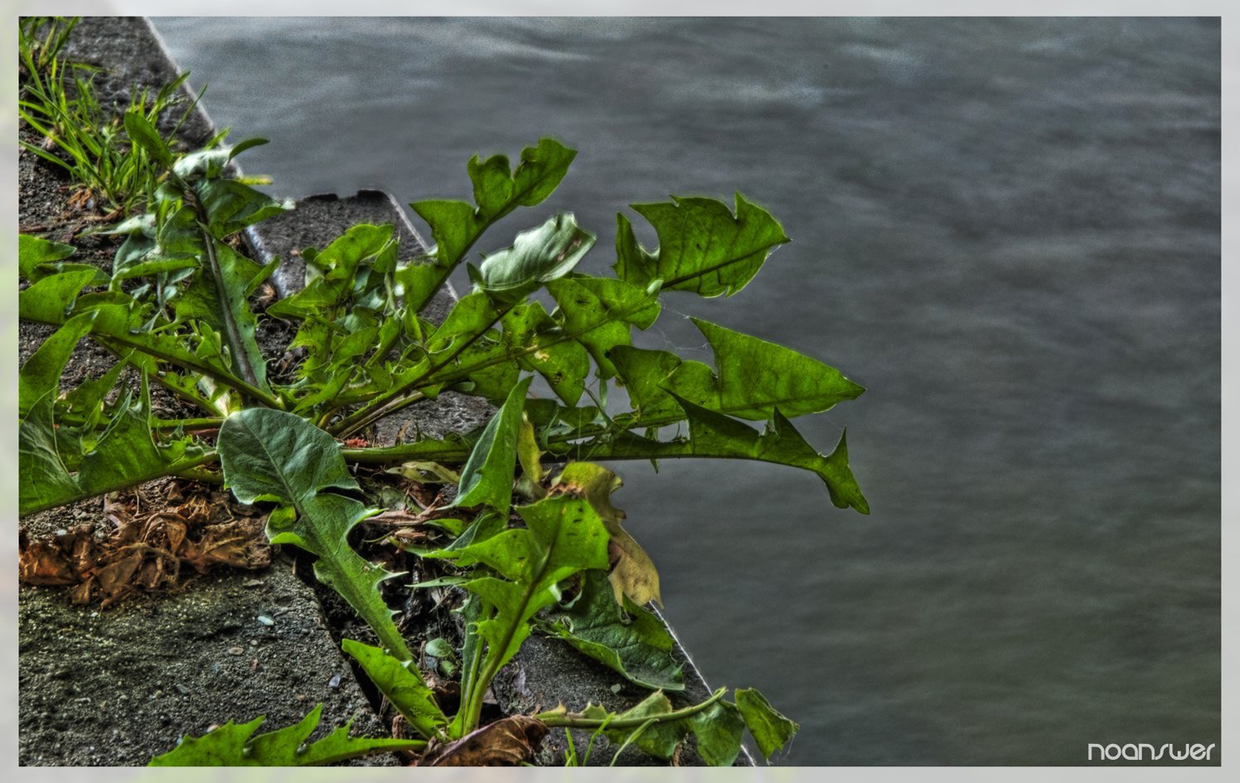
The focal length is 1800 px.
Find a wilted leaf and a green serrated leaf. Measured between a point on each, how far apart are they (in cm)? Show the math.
Wilted leaf: at (622, 544), depth ~ 75.2 cm
Green serrated leaf: at (740, 447), depth ~ 74.9 cm
Gap in the image plane ~ 6.4 cm
Depth gap = 75.2 - 74.9 = 0.3 cm
Total distance = sqrt(gap in the image plane**2 + depth gap**2) = sqrt(6.4**2 + 0.3**2) = 6.4 cm
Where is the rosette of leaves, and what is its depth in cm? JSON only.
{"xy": [422, 360], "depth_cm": 79.0}
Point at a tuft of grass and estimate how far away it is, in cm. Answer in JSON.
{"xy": [89, 124], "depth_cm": 109.9}
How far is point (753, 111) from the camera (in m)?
1.59
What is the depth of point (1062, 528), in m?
1.17
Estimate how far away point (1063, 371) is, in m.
1.31
